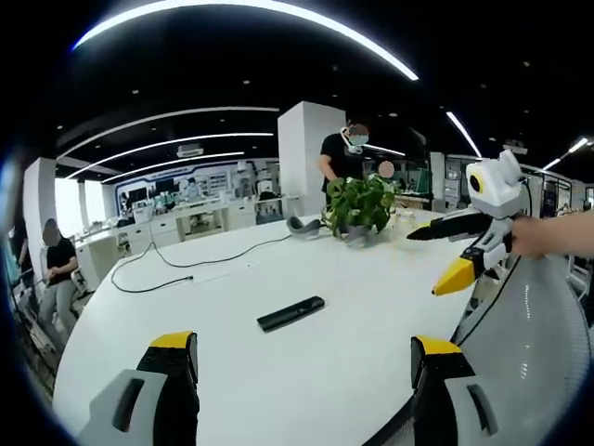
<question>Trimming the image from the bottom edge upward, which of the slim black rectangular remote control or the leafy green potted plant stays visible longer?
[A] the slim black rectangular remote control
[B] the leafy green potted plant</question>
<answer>[B]</answer>
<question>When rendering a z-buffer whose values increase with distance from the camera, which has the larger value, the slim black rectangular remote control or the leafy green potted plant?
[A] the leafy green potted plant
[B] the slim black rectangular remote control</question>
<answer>[A]</answer>
